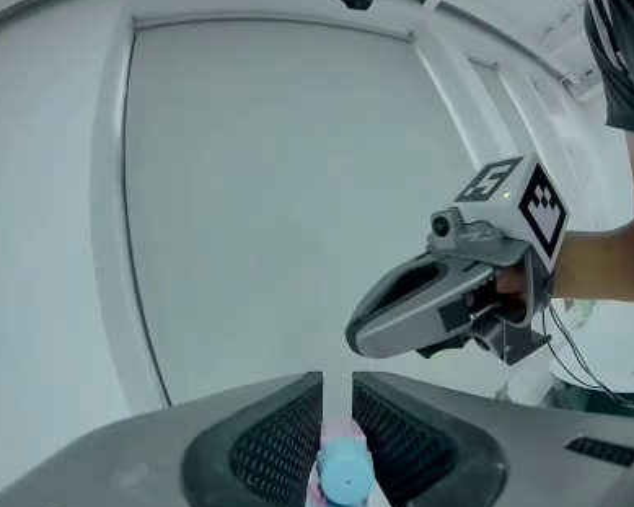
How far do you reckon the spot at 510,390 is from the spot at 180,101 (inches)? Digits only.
72.9

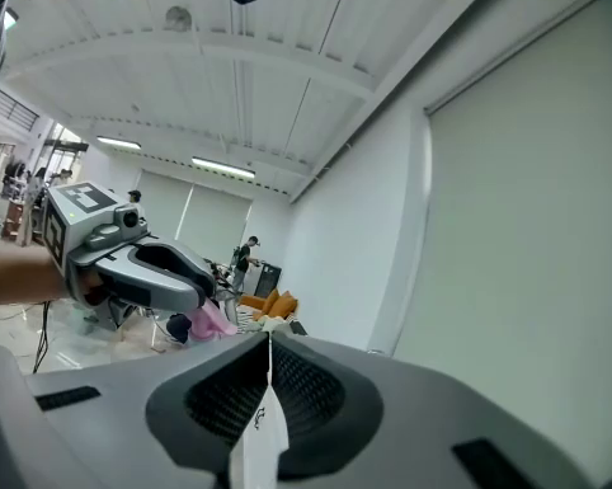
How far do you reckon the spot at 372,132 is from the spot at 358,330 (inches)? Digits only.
64.9

